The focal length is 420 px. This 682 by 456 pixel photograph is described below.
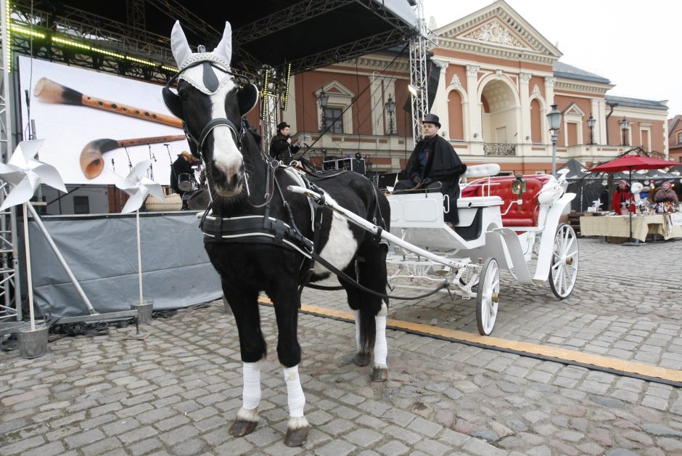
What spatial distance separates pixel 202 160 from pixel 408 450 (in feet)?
6.72

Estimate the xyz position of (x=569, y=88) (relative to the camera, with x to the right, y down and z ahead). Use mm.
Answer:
(16138, -9796, 29688)

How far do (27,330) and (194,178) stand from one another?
4398 mm

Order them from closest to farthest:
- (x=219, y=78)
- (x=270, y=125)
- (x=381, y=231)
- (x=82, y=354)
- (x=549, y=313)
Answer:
(x=219, y=78)
(x=381, y=231)
(x=82, y=354)
(x=549, y=313)
(x=270, y=125)

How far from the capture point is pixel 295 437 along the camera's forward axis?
259cm

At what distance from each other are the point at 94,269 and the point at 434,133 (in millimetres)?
4719

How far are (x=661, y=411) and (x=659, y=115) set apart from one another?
143 ft

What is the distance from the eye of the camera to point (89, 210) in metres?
9.98

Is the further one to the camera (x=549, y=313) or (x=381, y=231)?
(x=549, y=313)

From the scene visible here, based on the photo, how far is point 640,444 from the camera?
2453 mm

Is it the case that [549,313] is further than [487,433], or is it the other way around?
[549,313]

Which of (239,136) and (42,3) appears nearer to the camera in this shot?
(239,136)

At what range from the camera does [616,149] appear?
30.5 metres

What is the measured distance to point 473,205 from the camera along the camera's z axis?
181 inches

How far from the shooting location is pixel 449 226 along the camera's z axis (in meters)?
4.57

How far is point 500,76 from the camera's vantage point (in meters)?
25.6

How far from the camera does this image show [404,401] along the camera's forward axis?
10.2 feet

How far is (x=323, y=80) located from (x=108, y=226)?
1677 centimetres

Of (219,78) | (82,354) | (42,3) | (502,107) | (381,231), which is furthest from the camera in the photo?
(502,107)

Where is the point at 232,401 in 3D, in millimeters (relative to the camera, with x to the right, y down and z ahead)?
(-828, 1326, 3213)

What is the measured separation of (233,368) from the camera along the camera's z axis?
12.8 ft

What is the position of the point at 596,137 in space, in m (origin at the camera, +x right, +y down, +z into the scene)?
(18.66, -6.59, 30.72)

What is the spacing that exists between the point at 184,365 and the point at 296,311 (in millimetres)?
2008
